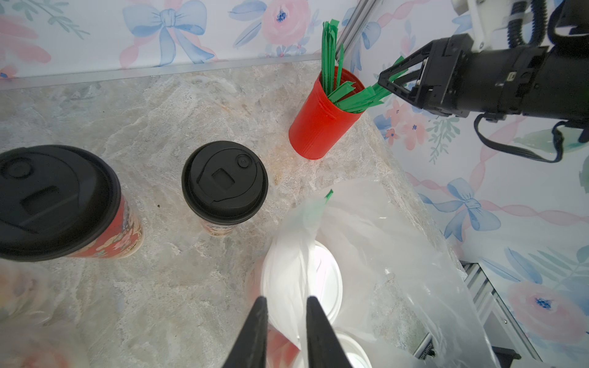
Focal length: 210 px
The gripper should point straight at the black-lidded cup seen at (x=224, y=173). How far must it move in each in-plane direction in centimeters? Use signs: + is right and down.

-6.7, -0.5

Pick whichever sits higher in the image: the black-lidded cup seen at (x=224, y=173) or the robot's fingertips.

The black-lidded cup seen at (x=224, y=173)

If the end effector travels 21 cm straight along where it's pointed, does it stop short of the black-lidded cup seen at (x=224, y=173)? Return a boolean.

False

